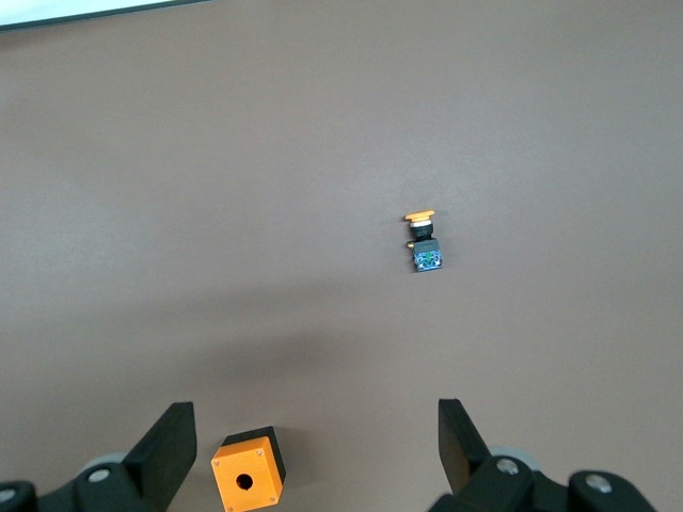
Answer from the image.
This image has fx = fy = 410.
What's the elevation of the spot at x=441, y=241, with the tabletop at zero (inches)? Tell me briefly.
Measured up from the tabletop, the spot at x=441, y=241 is at 0.0 inches.
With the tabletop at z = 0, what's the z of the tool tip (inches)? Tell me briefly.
To bring its tips level with the tabletop, the hand must descend 16.1 inches.
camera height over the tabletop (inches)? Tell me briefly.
The lens's height over the tabletop is 22.4 inches.
